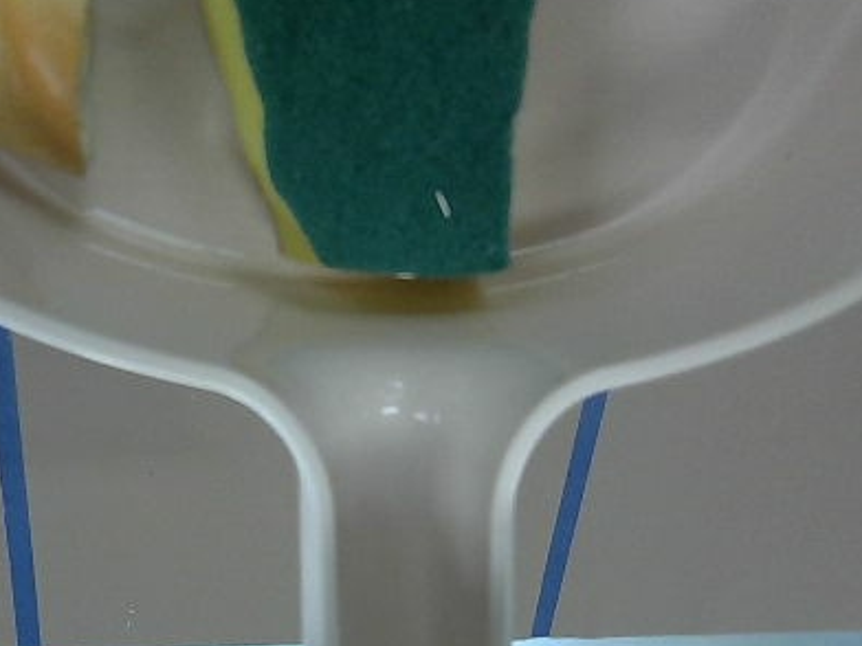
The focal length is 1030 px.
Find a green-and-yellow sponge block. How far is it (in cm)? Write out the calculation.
Pixel: (370, 60)
Edge pixels: (236, 113), (515, 113)
Span in pixels = 515 − 236 = 279 px
Real span ≈ 4.9 cm
Distance = focal length × real span / span in pixels = 1030 × 4.9 / 279 = 18.1 cm
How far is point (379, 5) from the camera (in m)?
0.175
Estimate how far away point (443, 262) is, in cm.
18.8
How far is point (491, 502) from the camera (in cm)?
14.4
